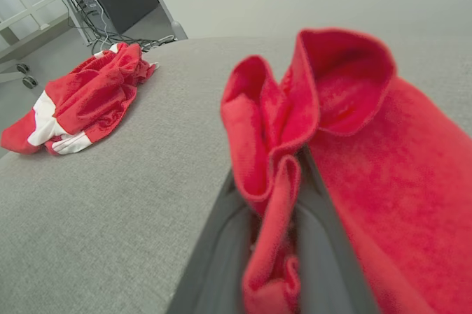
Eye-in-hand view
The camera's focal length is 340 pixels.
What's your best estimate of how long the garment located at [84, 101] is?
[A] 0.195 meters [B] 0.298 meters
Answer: A
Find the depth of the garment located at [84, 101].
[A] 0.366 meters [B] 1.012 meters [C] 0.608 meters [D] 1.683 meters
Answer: A
